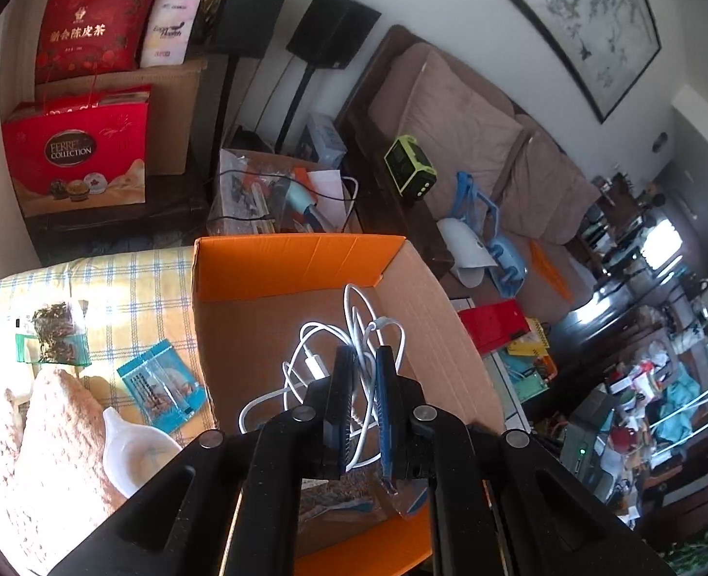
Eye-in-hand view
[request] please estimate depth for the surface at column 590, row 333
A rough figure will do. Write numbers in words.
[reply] Two hundred thirty-one centimetres.
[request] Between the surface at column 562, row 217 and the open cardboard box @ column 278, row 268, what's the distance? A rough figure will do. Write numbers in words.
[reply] One hundred eighty-five centimetres.
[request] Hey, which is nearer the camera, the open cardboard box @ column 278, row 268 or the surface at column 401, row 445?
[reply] The surface at column 401, row 445.
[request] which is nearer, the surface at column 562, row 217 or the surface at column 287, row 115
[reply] The surface at column 287, row 115.
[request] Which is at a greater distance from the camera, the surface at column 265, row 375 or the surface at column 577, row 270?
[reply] The surface at column 577, row 270.
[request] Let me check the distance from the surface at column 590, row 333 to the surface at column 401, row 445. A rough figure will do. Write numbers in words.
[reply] Three hundred twenty-nine centimetres.
